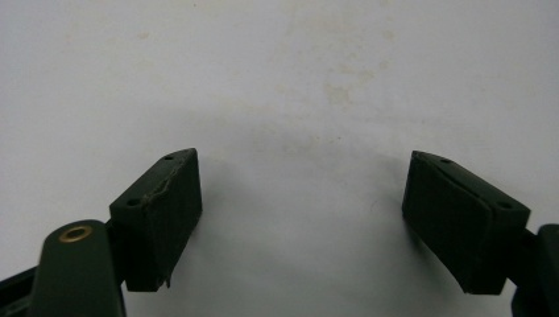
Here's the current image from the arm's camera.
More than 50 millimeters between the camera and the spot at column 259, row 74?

yes

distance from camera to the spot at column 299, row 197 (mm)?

Its depth is about 108 millimeters.

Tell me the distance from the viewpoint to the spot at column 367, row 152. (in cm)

The depth is 11.8 centimeters.

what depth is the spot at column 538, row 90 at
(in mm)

I'd say 136 millimeters.

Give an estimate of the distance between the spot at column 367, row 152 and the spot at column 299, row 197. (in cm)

Just about 3.4 centimeters.

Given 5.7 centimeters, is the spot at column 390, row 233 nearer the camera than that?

no

